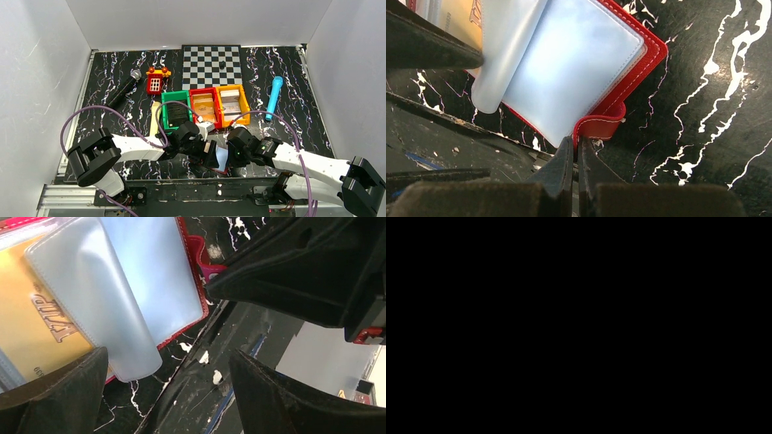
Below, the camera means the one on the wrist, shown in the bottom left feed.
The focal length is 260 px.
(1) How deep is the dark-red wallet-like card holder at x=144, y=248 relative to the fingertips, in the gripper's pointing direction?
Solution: approximately 5.0 centimetres
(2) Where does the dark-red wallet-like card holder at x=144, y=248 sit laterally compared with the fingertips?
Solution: 1.4 centimetres left
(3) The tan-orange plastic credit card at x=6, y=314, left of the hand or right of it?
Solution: left
